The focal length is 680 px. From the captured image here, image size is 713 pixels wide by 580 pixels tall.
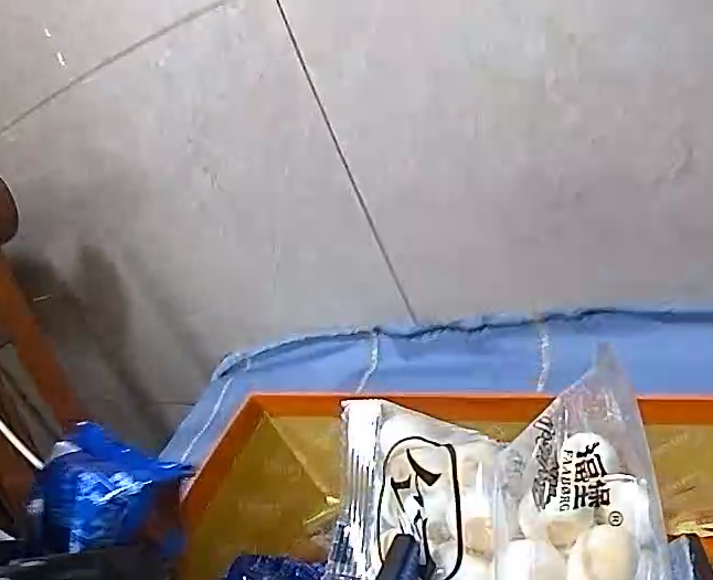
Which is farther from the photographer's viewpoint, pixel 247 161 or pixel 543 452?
pixel 247 161

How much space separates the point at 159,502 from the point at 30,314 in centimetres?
45.5

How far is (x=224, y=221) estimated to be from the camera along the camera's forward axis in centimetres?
59.2

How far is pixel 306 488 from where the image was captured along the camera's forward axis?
0.453m

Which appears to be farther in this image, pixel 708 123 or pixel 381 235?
pixel 381 235

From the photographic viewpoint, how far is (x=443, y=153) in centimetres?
45.1

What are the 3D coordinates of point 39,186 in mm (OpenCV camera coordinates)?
(-359, -121, 695)

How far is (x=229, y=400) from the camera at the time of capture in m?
0.645

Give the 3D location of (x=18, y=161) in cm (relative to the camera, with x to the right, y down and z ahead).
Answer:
(-38.6, -14.9, 68.9)

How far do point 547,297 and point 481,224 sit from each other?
0.245 feet

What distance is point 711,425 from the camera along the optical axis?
0.274 meters

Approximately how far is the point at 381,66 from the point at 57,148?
384 mm

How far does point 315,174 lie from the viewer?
1.682 feet

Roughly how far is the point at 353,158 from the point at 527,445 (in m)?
0.375

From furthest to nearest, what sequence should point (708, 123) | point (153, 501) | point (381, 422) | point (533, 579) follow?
point (708, 123) → point (153, 501) → point (381, 422) → point (533, 579)

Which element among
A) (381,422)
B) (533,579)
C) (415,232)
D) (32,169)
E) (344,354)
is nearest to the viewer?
(533,579)

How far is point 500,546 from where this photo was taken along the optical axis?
12.5 cm

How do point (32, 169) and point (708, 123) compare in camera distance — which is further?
point (32, 169)

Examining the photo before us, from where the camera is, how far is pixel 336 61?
444 millimetres

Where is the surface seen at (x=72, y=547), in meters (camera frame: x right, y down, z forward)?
(-0.100, 0.079, 0.204)

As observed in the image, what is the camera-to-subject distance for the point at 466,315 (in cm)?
53.4

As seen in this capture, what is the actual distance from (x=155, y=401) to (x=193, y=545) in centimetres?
53.3

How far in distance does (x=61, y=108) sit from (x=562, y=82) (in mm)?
470
